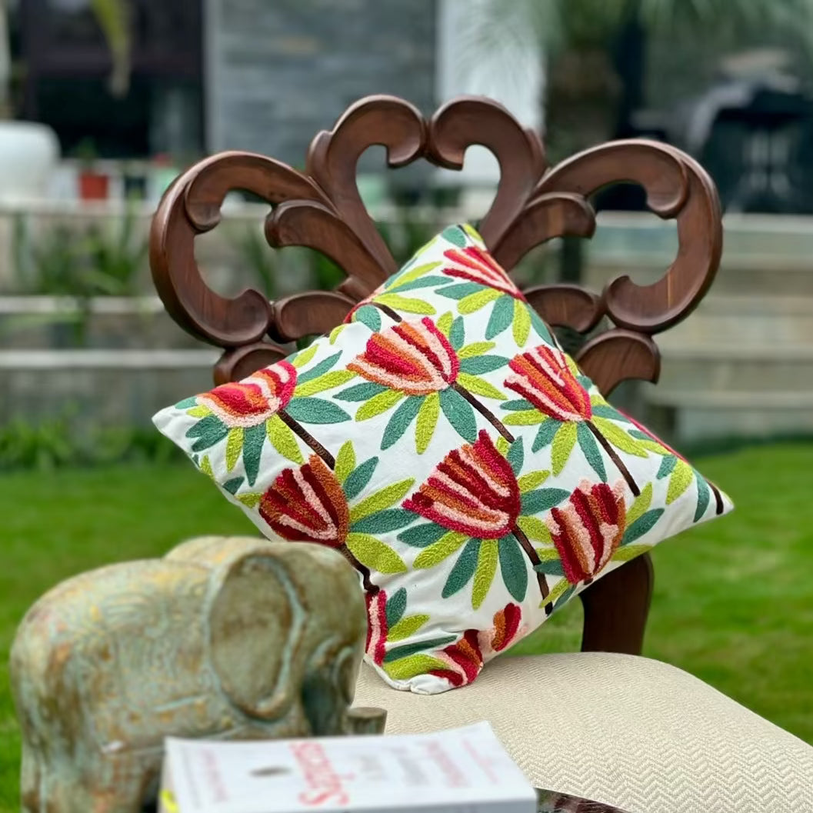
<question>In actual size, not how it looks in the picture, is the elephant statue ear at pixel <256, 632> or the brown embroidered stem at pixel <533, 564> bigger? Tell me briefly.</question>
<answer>Probably the elephant statue ear.</answer>
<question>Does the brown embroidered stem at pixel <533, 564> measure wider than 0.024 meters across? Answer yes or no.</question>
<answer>no</answer>
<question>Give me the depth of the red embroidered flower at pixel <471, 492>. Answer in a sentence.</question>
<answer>That's 2.01 meters.</answer>
